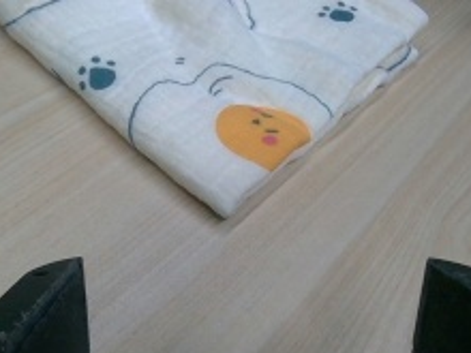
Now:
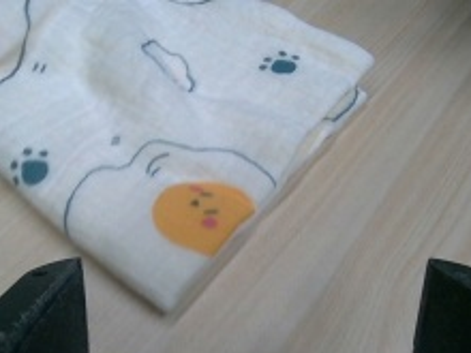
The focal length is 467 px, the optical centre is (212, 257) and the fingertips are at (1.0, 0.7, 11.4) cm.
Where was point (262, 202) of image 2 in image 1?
[318, 131]
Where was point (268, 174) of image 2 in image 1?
[326, 106]
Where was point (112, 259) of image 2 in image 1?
[174, 162]
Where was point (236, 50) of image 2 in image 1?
out of view
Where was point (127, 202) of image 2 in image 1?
[191, 112]
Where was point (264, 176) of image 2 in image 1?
[322, 107]
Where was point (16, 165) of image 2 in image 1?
[83, 71]
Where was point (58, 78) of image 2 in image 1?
[125, 2]
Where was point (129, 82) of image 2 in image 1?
[196, 9]
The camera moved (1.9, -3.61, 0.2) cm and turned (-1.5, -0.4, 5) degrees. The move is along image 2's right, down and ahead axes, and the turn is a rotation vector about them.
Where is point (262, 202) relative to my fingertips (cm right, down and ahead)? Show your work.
Same point in image 1: (318, 131)
Lens distortion: small
Corrected for the turn = (318, 131) rotated by (1.5, 0.4, -5) degrees = (310, 109)
Parallax in y = 109 − 202 = -93 px
Pixels from centre = 109 − 257 = -148 px
Depth = (focal length × move down − pixels from centre × move ahead) ÷ parallax = (467 × (-3.61) − (-148) × 0.2) ÷ (-93) = (-1685.87 − (-29.6)) ÷ (-93) = -1656.27 ÷ (-93) = 17.8 cm
Right of the camera = (x − centre x) × depth ÷ focal length = (262 − 212) × 17.8 ÷ 467 = 1.9 cm
Down from the camera = (y − centre y) × depth ÷ focal length = (202 − 257) × 17.8 ÷ 467 = -2.1 cm
From the fingertips = (right, down, depth) − fingertips = (1.9, -2.1, 17.8) − (1.0, 0.7, 11.4) = (0.9, -2.8, 6.4) cm
Between the fingers? no
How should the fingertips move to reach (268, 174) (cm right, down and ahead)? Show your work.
Same point in image 1: (326, 106)
Lens distortion: small
Corrected for the turn = (326, 106) rotated by (1.5, 0.4, -5) degrees = (316, 82)
Parallax in y = 82 − 174 = -92 px
Pixels from centre = 82 − 257 = -175 px
Depth = (focal length × move down − pixels from centre × move ahead) ÷ parallax = (467 × (-3.61) − (-175) × 0.2) ÷ (-92) = (-1685.87 − (-35)) ÷ (-92) = -1650.87 ÷ (-92) = 17.9 cm
Right of the camera = (x − centre x) × depth ÷ focal length = (268 − 212) × 17.9 ÷ 467 = 2.1 cm
Down from the camera = (y − centre y) × depth ÷ focal length = (174 − 257) × 17.9 ÷ 467 = -3.2 cm
From the fingertips = (right, down, depth) − fingertips = (2.1, -3.2, 17.9) − (1.0, 0.7, 11.4) = (1.1, -3.9, 6.5) cm
Between the fingers? no
